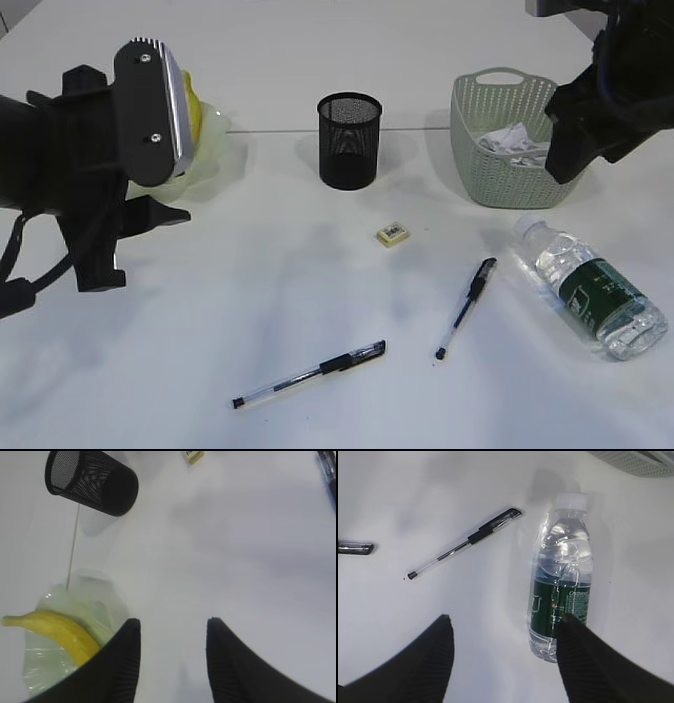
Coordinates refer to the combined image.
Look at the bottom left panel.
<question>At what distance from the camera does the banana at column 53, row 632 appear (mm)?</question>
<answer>406 mm from the camera.</answer>
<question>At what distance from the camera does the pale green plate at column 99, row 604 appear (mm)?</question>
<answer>416 mm from the camera.</answer>
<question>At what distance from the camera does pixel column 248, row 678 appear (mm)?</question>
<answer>72 mm from the camera.</answer>
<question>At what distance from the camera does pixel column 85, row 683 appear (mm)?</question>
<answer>70 mm from the camera.</answer>
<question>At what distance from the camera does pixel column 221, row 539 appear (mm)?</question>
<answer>307 mm from the camera.</answer>
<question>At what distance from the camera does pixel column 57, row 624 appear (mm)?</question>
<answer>407 mm from the camera.</answer>
